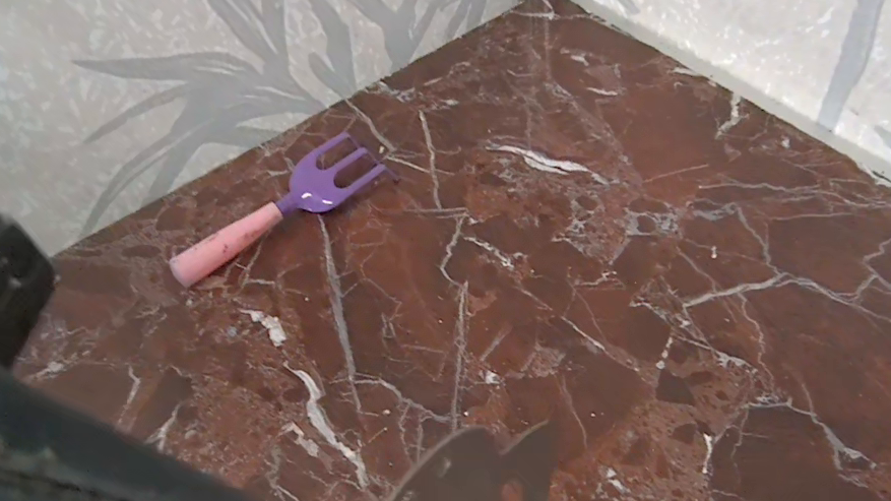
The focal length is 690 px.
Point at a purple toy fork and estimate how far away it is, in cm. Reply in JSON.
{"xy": [318, 192], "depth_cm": 61.6}
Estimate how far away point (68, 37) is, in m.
0.613
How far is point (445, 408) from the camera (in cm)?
49.3
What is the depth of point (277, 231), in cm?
62.3
